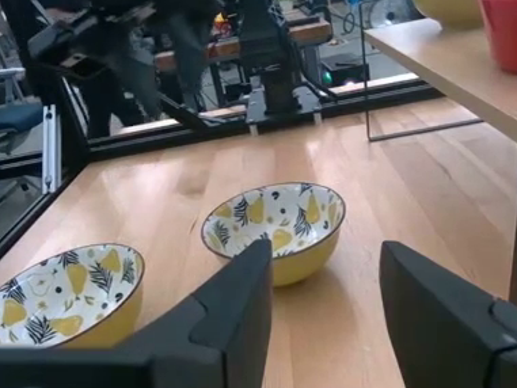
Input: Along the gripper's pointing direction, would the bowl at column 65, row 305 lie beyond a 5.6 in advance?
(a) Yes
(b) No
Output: a
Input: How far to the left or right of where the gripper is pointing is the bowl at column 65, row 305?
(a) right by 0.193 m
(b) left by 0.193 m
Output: b
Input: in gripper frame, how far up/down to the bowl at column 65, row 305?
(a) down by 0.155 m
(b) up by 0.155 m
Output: a
